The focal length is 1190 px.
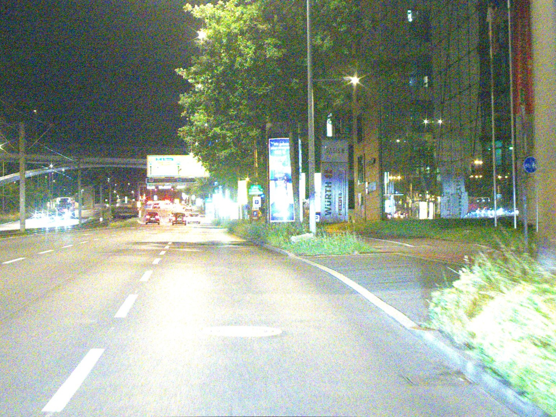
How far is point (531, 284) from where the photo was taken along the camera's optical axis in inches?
433

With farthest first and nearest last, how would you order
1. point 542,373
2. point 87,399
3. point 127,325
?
point 127,325
point 87,399
point 542,373

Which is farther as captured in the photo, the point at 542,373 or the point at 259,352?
the point at 259,352

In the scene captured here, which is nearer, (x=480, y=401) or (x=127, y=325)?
(x=480, y=401)

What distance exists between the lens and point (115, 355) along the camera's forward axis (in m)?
10.8

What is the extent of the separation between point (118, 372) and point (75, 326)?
3.40m

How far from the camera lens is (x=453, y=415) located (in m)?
8.17

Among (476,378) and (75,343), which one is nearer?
(476,378)

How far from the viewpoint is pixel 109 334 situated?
1224 centimetres

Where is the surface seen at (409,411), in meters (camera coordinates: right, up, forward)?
(0.91, -1.39, 8.26)

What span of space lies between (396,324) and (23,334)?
4146 millimetres

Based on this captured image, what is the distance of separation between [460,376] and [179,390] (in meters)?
2.36

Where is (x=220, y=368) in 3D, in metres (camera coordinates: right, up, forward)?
(-0.49, -1.35, 10.14)

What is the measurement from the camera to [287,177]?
161ft

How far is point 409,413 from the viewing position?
323 inches

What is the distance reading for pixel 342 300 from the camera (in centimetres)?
1619

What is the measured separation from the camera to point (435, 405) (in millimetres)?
8600

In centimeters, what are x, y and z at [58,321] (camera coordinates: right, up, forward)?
(-245, -126, 1328)

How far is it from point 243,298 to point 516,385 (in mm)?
8226

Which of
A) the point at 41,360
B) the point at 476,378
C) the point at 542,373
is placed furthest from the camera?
the point at 41,360

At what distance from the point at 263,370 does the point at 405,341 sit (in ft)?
7.94

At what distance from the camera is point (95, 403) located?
844cm

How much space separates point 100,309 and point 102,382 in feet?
18.3
